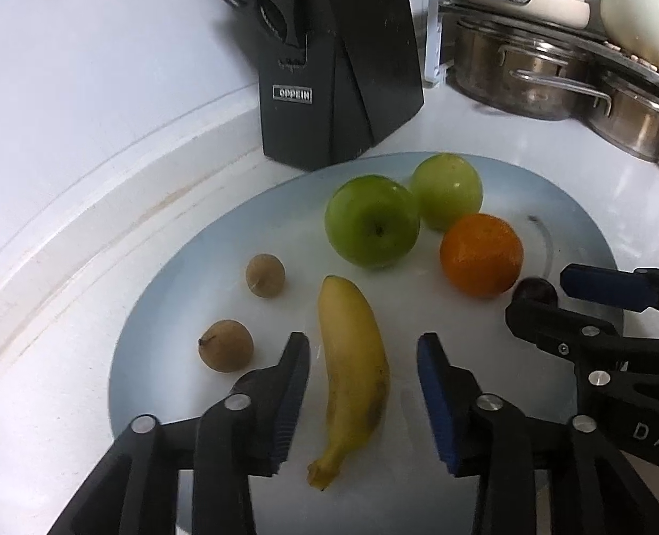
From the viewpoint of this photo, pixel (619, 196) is 22.1cm away.
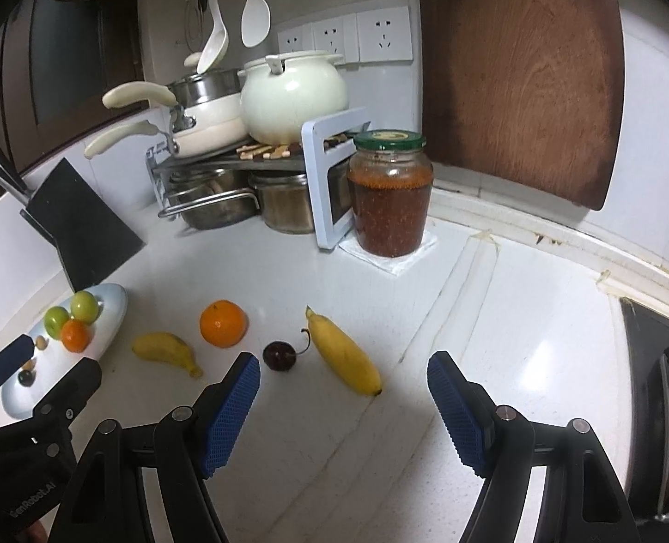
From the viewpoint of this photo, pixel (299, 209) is 39.6cm away.
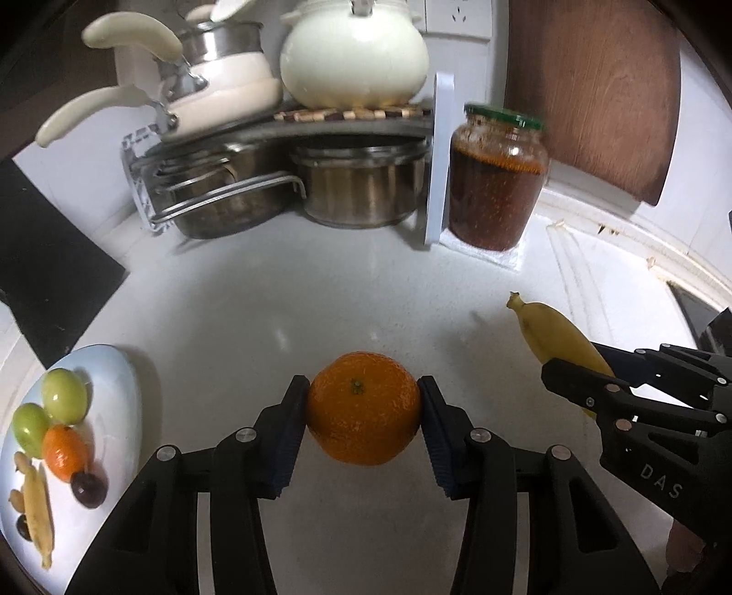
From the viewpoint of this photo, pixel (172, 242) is 31.8cm away.
